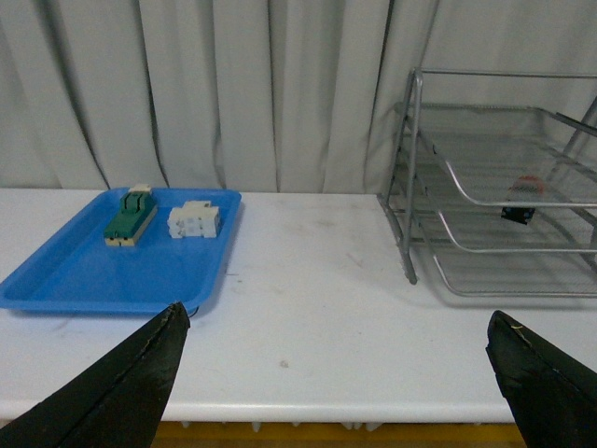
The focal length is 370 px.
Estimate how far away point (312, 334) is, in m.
0.440
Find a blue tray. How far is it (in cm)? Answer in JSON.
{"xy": [112, 267], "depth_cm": 54.3}
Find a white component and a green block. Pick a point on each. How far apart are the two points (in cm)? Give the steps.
White component: pixel (194, 220), depth ≈ 60.3 cm
Green block: pixel (129, 218), depth ≈ 60.7 cm
Offset in the image plane ≈ 10.9 cm
Depth offset = 60.7 − 60.3 = 0.4 cm
Distance = √(offset in the image plane² + depth offset²) = √(10.9² + 0.4²) = 10.9 cm
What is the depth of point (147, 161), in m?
0.718
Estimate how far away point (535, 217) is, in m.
0.666
